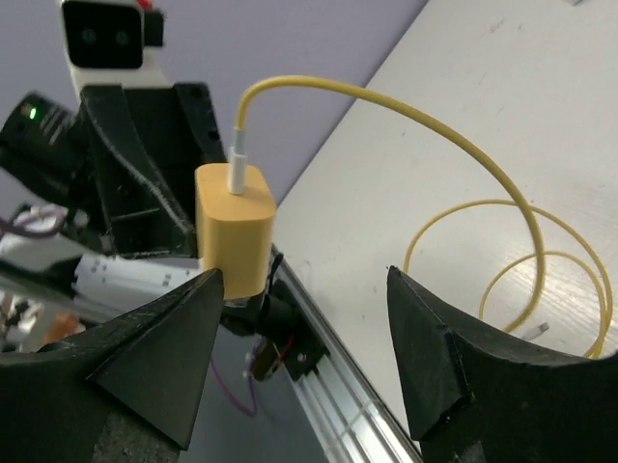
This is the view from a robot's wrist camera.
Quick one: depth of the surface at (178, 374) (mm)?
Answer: 103 mm
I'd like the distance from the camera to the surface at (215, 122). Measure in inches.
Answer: 9.4 in
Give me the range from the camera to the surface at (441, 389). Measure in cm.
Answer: 8.0 cm
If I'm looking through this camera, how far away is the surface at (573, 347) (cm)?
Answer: 32.5 cm
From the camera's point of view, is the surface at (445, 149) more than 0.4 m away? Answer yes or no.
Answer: yes
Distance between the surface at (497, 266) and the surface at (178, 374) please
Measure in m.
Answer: 0.387 m
